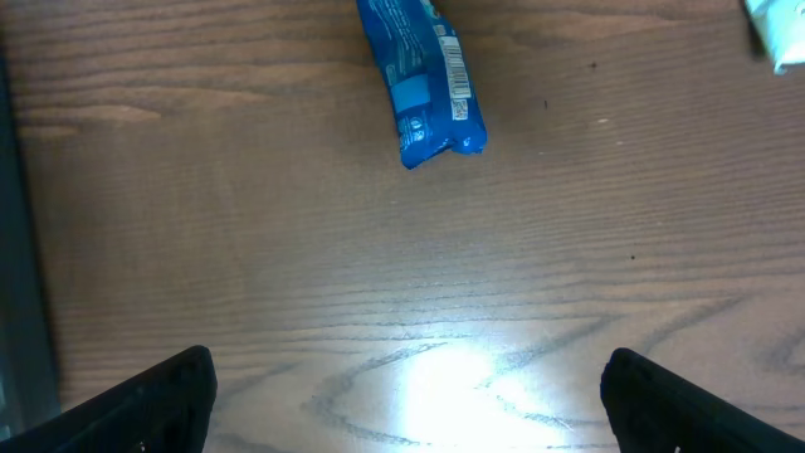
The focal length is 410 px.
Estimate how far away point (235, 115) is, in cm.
27.3
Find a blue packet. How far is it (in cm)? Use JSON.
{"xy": [415, 44], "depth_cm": 23.2}
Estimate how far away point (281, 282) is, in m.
0.280
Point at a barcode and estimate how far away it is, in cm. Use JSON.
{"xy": [450, 49], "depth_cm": 23.3}
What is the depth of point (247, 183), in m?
0.276
